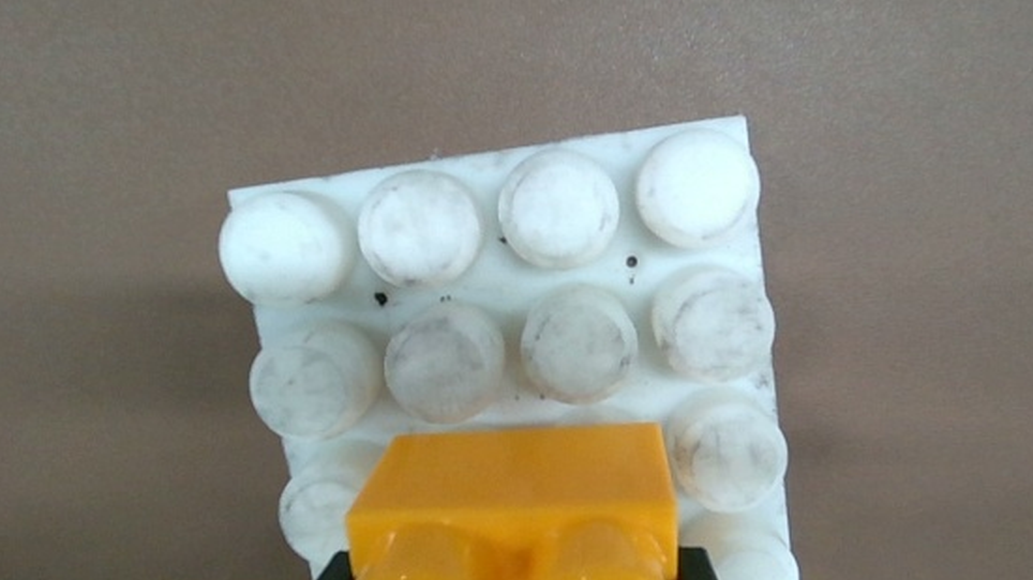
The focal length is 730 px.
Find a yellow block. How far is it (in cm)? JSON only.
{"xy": [527, 539], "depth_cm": 13.6}
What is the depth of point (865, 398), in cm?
19.3
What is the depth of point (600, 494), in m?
0.138
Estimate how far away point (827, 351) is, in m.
0.190
